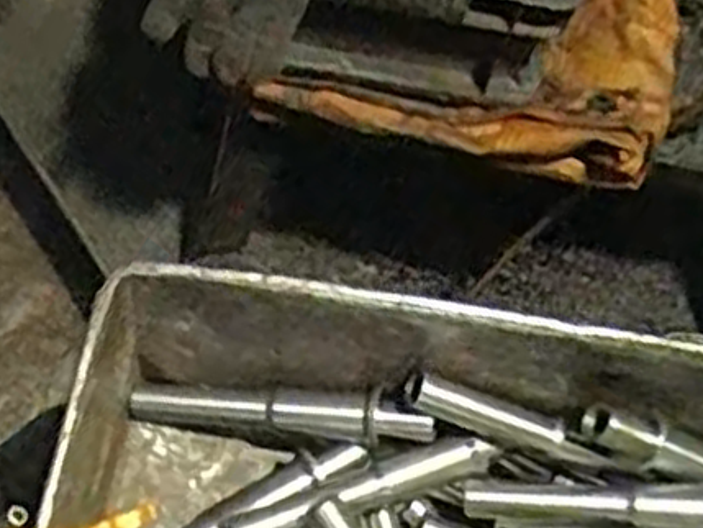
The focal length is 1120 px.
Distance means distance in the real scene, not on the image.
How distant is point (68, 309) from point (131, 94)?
48.0cm

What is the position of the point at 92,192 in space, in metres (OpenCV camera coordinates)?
(-0.356, -0.098, 1.517)

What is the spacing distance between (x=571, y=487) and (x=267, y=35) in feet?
1.373

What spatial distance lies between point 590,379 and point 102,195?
3.393 ft

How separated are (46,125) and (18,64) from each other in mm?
122

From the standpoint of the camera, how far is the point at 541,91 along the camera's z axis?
987mm

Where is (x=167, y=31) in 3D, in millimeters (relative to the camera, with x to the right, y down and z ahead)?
(-144, -183, 875)

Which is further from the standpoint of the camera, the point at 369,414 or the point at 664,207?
the point at 664,207

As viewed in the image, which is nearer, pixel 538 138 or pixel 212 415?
pixel 212 415

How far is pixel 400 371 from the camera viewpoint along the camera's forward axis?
0.636m

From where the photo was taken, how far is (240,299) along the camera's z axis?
570 millimetres

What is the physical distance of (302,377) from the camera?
65.4 centimetres

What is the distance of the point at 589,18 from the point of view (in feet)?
3.317

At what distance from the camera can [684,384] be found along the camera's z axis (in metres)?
0.610

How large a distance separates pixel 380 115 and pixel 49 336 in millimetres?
555

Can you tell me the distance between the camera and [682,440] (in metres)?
0.651

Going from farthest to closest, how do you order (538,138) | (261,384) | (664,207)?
(664,207)
(538,138)
(261,384)

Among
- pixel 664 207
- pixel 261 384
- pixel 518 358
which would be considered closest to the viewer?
pixel 518 358

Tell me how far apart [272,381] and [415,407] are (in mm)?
88

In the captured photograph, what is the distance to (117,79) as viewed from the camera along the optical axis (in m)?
1.698

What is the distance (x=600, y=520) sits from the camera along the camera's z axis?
0.642 meters

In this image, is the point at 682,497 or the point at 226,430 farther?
the point at 226,430

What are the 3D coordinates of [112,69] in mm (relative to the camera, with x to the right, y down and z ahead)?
(-370, -301, 1710)
